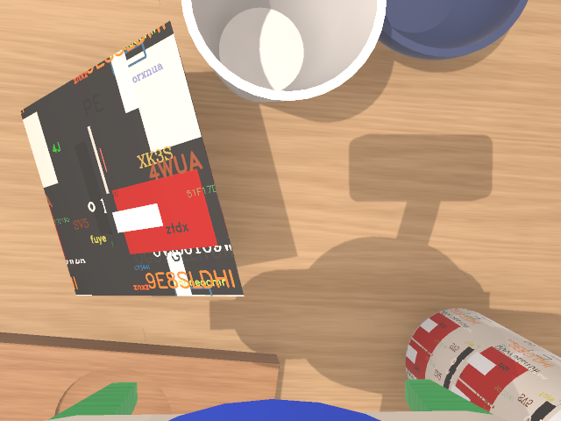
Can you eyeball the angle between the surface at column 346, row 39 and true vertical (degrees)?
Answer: 7 deg.
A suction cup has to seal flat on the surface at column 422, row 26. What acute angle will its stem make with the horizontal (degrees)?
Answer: 89 deg.
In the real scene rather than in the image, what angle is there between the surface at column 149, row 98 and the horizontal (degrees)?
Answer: 49 deg.
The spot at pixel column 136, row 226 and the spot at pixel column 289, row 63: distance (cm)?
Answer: 10.8 centimeters.
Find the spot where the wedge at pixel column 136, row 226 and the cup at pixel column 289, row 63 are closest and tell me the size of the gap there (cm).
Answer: 0.4 centimeters.
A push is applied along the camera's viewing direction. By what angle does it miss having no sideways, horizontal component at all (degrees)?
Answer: 9 deg.
